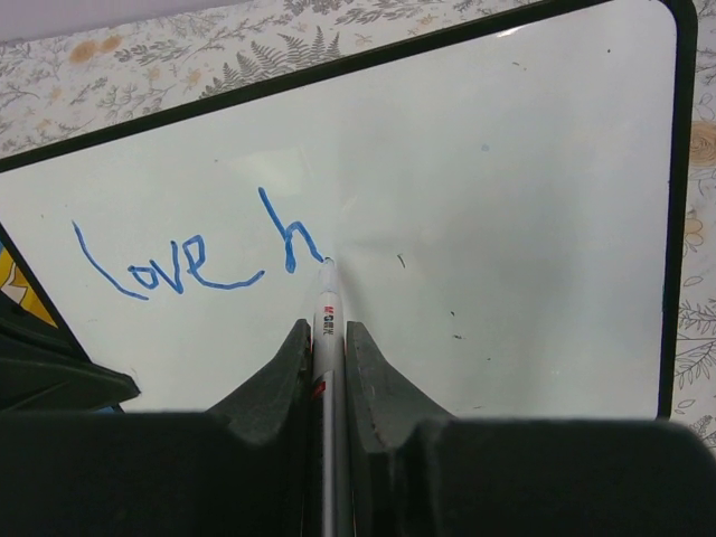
Question: Range to the whiteboard at [505, 201]?
[a] 11.3 centimetres
[b] 19.3 centimetres
[c] 32.8 centimetres
Answer: b

Question: I need to know if the white marker pen at [326, 302] is closer than 20 centimetres to the camera.
[a] No
[b] Yes
Answer: b

Question: Is pixel [367, 376] nearer than 20 centimetres to the camera or not?
[a] Yes
[b] No
Answer: a

Question: What is the true 3D distance from the white marker pen at [326, 302] to the whiteboard at [505, 201]?
[a] 23.3 centimetres
[b] 5.3 centimetres
[c] 14.2 centimetres
[d] 8.6 centimetres
Answer: d

